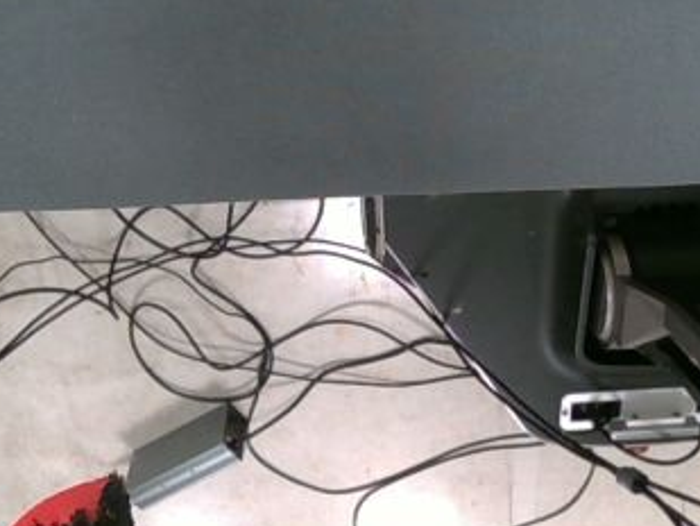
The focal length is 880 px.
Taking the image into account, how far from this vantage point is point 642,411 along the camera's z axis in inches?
40.12

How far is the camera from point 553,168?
244mm

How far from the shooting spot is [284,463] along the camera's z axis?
1543mm

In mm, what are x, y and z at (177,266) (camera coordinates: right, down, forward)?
(-253, 6, 1312)

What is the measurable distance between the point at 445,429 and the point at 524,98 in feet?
4.33

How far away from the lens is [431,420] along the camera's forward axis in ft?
4.91

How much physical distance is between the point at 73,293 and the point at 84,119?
115.8cm

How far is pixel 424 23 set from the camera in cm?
22.3

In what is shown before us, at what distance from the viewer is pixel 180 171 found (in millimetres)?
244

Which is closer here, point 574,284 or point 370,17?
point 370,17

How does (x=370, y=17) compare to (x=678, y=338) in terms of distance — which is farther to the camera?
(x=678, y=338)

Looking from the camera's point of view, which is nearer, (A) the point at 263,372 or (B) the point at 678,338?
(B) the point at 678,338

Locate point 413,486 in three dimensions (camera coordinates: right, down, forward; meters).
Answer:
(0.116, 0.406, 1.581)

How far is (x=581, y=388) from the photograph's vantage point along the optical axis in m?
1.00

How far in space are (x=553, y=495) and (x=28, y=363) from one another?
0.95 m

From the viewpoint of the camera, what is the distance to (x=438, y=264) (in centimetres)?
92.0

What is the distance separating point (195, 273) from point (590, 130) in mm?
1125

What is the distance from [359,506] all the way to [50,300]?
2.183 feet

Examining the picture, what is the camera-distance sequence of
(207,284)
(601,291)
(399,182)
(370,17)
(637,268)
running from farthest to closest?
(207,284) > (601,291) > (637,268) > (399,182) > (370,17)

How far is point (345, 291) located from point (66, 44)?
3.698 feet

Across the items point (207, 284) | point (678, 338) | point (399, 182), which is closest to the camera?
point (399, 182)

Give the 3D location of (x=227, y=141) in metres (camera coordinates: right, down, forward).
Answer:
(-0.033, -0.032, 0.239)

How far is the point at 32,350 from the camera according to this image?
4.567 ft
